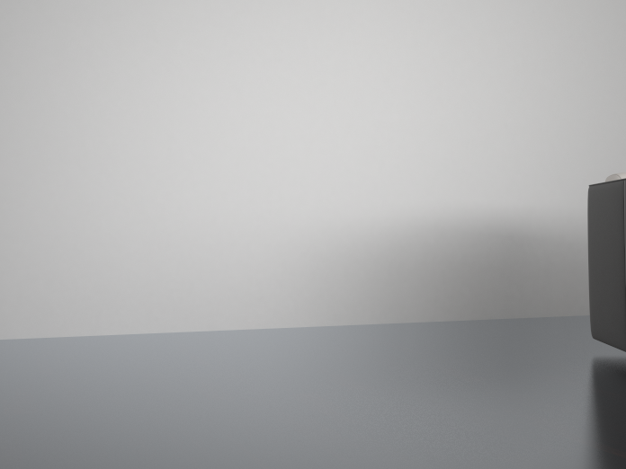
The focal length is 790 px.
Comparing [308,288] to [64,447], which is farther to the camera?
[308,288]

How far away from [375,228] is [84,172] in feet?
4.85

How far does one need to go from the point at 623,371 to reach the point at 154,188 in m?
2.10

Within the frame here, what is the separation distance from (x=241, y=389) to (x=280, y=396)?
0.50 feet

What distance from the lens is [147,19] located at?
11.9ft

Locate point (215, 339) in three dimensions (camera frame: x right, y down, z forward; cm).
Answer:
(-42, 45, 346)

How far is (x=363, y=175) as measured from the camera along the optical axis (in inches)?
159

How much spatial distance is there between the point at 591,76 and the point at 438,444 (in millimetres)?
3415

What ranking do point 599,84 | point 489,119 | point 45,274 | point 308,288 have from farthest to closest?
1. point 599,84
2. point 489,119
3. point 308,288
4. point 45,274

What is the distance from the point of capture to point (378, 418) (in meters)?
2.03

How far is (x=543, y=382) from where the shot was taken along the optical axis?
254cm

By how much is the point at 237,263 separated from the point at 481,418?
194 centimetres

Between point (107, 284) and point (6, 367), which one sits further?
point (107, 284)

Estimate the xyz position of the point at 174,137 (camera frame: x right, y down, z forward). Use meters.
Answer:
(-0.65, -0.46, 3.67)

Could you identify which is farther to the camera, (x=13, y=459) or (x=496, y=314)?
(x=496, y=314)

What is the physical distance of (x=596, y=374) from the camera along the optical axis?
2.70m

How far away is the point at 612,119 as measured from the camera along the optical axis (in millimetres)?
4671

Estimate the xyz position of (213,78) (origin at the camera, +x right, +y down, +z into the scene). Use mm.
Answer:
(-476, -747, 3736)

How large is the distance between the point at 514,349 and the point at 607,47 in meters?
2.29

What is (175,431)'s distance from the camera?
73.6 inches

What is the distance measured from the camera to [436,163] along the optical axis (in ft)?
13.8

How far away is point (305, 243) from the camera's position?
3.92 metres

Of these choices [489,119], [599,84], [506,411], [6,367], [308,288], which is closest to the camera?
[506,411]
